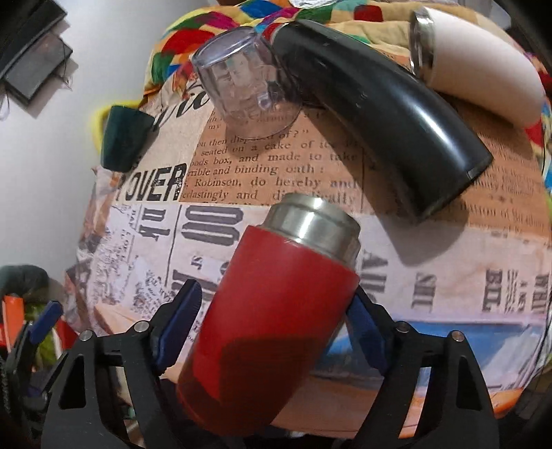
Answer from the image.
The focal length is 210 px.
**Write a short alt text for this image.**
Robot gripper over a red bottle on a patterned cloth.

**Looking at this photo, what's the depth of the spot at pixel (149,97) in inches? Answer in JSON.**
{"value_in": 23.5}

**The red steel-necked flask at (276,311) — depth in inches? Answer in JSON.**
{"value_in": 3.1}

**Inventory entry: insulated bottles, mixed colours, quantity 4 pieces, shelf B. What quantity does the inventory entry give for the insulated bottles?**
4 pieces

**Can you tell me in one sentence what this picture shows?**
A black gripper reaches toward a red bottle with a silvery top, with several other bottle- or cup-like items around it on a colourful patterned cloth.

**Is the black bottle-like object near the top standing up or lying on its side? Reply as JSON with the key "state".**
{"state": "lying on its side"}

